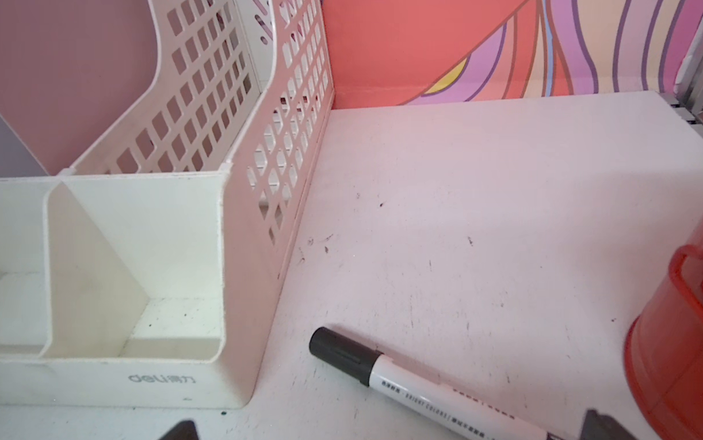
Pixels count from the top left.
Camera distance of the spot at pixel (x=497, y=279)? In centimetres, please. ~22.8 centimetres
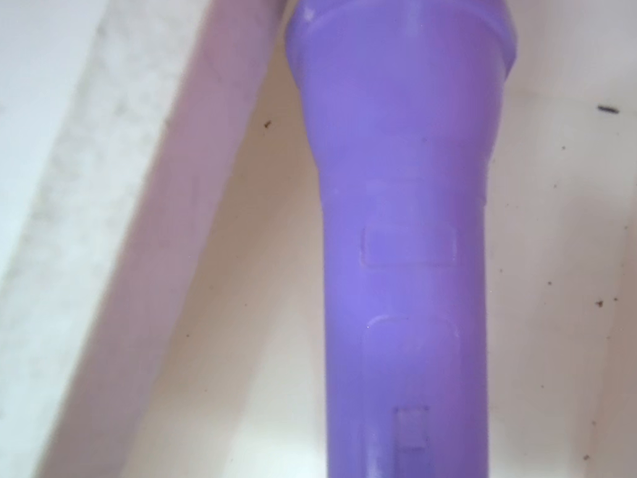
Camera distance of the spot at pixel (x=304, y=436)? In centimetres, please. ~13.9 centimetres
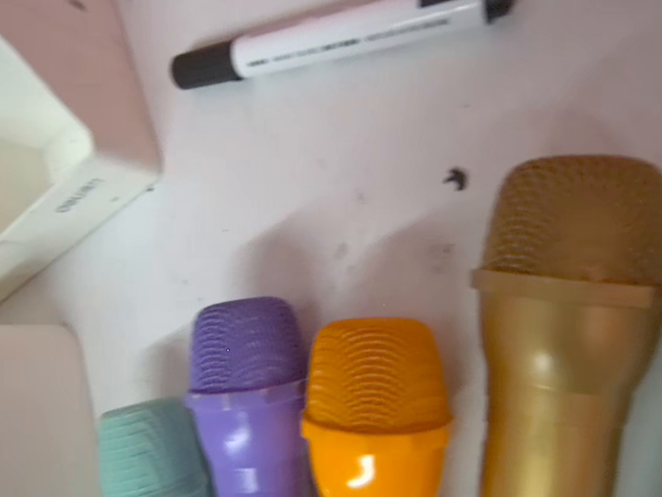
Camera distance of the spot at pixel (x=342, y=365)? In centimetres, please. ~16.4 centimetres
